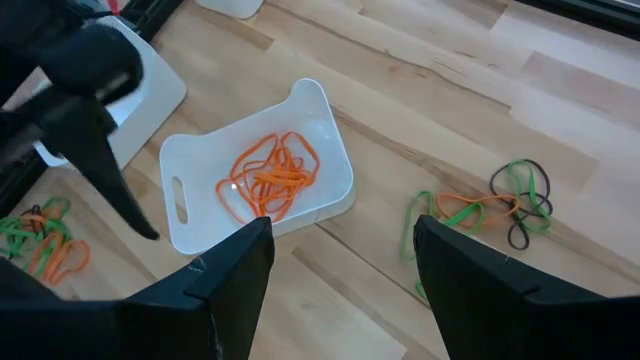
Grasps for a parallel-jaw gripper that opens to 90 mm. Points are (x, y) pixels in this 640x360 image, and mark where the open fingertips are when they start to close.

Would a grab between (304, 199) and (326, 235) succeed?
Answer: Yes

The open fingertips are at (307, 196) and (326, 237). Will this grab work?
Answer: Yes

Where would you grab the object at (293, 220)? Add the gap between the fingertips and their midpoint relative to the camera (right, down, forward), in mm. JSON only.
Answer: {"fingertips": [[311, 205], [321, 228]], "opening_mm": 28, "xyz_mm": [-3, 40, 352]}

